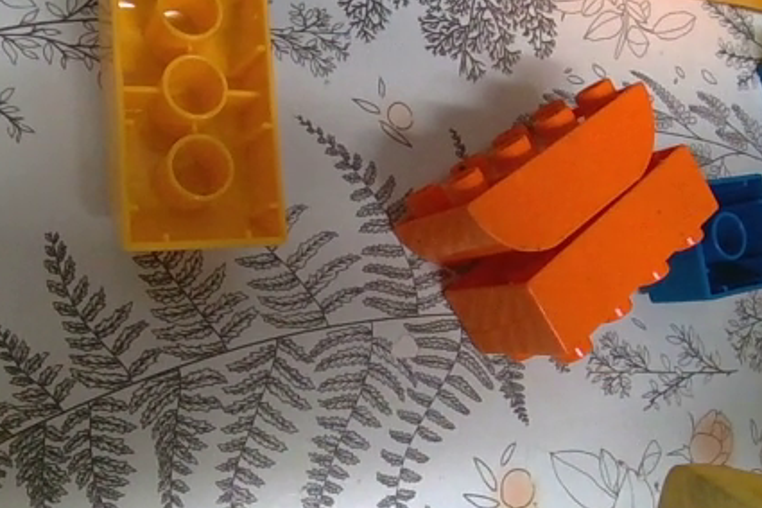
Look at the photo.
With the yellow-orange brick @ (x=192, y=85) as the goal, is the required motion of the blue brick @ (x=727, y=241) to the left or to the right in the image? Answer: left
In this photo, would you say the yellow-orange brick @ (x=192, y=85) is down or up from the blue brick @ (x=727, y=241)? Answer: up
